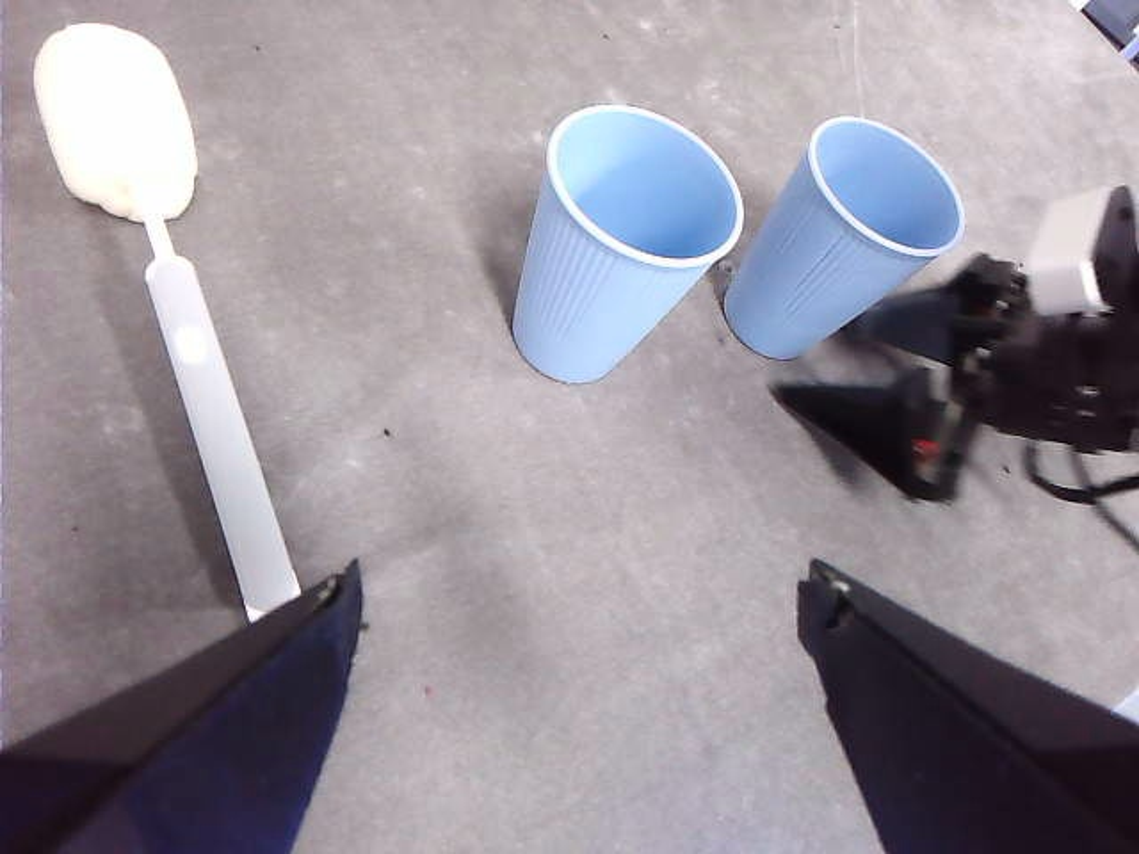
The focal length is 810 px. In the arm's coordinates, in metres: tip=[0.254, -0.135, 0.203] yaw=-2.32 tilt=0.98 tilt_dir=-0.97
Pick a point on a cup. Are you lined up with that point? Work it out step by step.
Cup: at (638, 212)
Going straight down, the gripper lands at: (417, 797)
Error right in the image ≈ 0.065 m
Error up in the image ≈ 0.245 m
Image right, in the arm's axes = (cos(yaw), sin(yaw)) = (cos(-2.32), sin(-2.32)) = (-0.681, -0.732)
Image up, in the arm's axes = (-sin(yaw), cos(yaw)) = (0.732, -0.681)
Move = error right × image right + error up × image up = 0.065 × (-0.681, -0.732) + 0.245 × (0.732, -0.681) = (0.135, -0.214) m
New position = tip + move = (0.254, -0.135) + (0.135, -0.214) = (0.389, -0.349) m
Length of the move = √(0.135² + (-0.214)²) = 0.253 m
Lined up (within 0.02 m)? 0.253 ≥ 0.02, so no
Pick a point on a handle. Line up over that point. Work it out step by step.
Handle: at (267, 579)
Going straight down, the gripper lands at: (417, 797)
Error right in the image ≈ -0.064 m
Error up in the image ≈ 0.067 m
Image right, in the arm's axes = (cos(yaw), sin(yaw)) = (cos(-2.32), sin(-2.32)) = (-0.681, -0.732)
Image up, in the arm's axes = (-sin(yaw), cos(yaw)) = (0.732, -0.681)
Move = error right × image right + error up × image up = -0.064 × (-0.681, -0.732) + 0.067 × (0.732, -0.681) = (0.093, 0.001) m
New position = tip + move = (0.254, -0.135) + (0.093, 0.001) = (0.347, -0.134) m
Length of the move = √(0.093² + 0.001²) = 0.093 m
Lined up before moving (within 0.02 m)? 0.093 ≥ 0.02, so no
